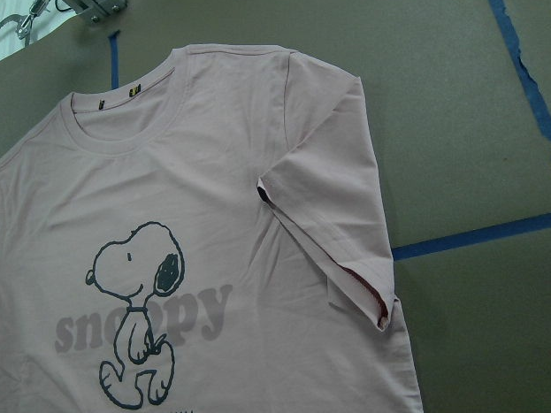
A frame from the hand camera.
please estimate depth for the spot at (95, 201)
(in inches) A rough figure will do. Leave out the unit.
18
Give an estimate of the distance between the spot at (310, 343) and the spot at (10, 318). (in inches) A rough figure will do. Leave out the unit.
14
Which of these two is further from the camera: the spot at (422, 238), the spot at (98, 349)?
spot at (98, 349)
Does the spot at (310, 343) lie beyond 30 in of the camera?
No
